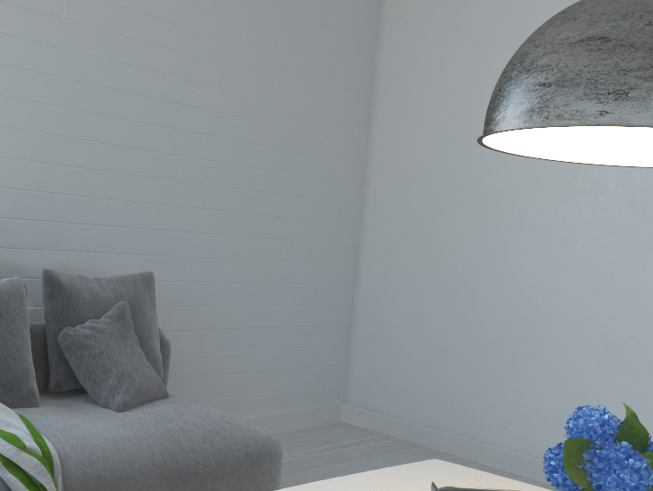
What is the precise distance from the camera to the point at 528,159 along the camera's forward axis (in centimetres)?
499

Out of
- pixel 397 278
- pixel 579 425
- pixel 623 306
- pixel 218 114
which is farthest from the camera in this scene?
pixel 397 278

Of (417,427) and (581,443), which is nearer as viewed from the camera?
(581,443)

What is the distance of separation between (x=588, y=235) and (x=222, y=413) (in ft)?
8.01

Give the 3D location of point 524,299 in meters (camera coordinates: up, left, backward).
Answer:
(-0.33, -1.23, -4.95)

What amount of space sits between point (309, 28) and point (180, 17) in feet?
3.51

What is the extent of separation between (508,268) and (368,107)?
165cm

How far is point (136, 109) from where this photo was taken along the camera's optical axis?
4.40 m

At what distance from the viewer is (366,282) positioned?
581cm

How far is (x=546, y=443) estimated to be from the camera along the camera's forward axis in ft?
15.8

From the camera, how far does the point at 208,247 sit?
191 inches

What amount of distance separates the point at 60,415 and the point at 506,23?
143 inches

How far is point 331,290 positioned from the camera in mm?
5721

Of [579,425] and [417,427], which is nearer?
[579,425]

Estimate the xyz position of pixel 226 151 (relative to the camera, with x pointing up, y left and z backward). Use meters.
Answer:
(0.58, 0.62, -4.90)

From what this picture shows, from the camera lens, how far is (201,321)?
4.85 meters

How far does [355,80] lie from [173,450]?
11.1ft

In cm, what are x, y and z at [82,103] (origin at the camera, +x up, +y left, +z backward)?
(75, 128, -416)

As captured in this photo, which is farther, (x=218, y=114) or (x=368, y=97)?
(x=368, y=97)

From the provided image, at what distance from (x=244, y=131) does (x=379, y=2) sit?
64.4 inches

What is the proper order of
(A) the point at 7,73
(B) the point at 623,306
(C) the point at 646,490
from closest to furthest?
(C) the point at 646,490, (A) the point at 7,73, (B) the point at 623,306

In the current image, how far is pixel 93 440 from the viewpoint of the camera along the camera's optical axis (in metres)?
2.98

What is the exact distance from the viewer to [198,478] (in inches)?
123
